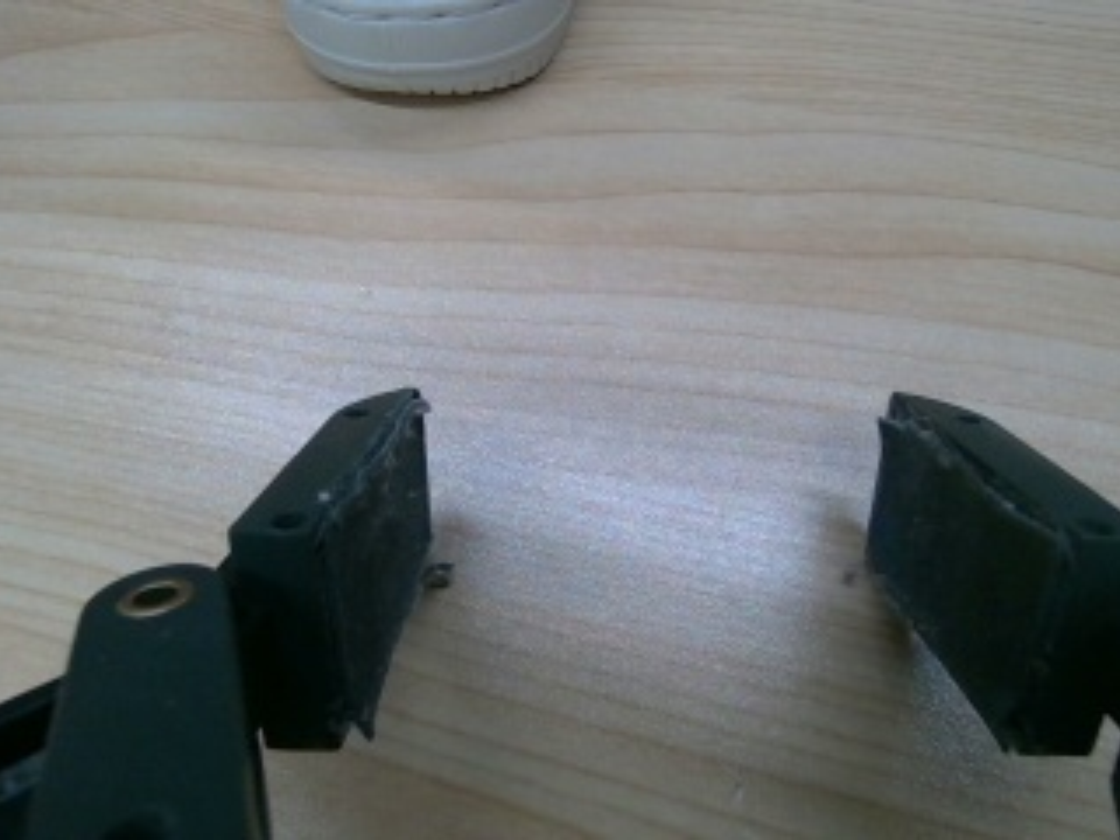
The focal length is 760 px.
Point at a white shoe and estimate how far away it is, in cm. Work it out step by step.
Pixel: (428, 43)
Endpoints: (299, 47), (558, 47)
Apparent size = 558 - 299 = 259 px
Physical size ~ 5.0 cm
Distance from the camera = focal length * physical size / apparent size = 760 * 5.0 / 259 = 14.7 cm
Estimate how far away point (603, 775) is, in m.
0.093
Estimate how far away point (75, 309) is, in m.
0.125
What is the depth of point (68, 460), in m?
0.112
